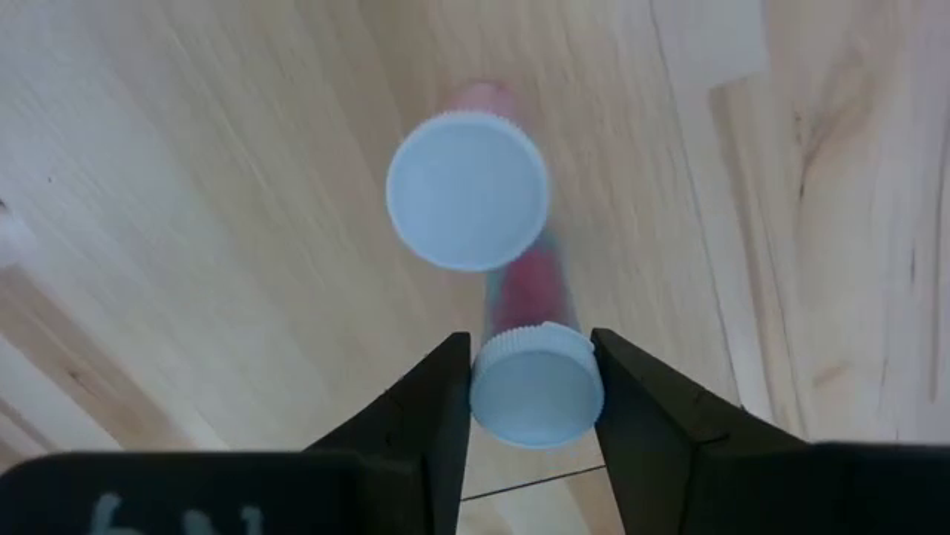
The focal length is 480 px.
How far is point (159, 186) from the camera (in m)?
0.145
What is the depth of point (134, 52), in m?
0.126
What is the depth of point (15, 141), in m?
0.139
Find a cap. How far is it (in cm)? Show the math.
Pixel: (466, 180)
Endpoints: (386, 191), (548, 191)
Span in pixels = 548 - 386 = 162 px
Physical span ≈ 2.6 cm
Depth = focal length × physical span / span in pixels = 480 × 2.6 / 162 = 7.7 cm
